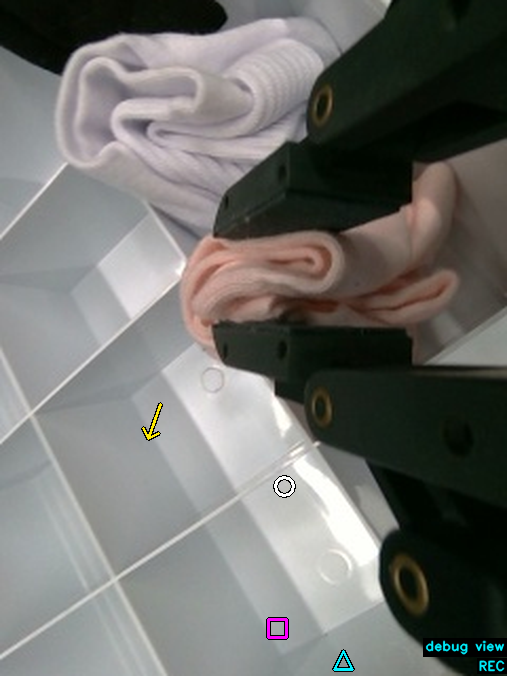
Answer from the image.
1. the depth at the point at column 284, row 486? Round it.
0.18 metres.
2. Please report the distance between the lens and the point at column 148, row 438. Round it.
0.20 metres.
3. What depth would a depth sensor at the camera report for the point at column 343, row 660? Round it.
0.15 metres.
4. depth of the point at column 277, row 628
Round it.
0.18 metres.
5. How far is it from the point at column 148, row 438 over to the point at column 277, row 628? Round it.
0.09 metres.
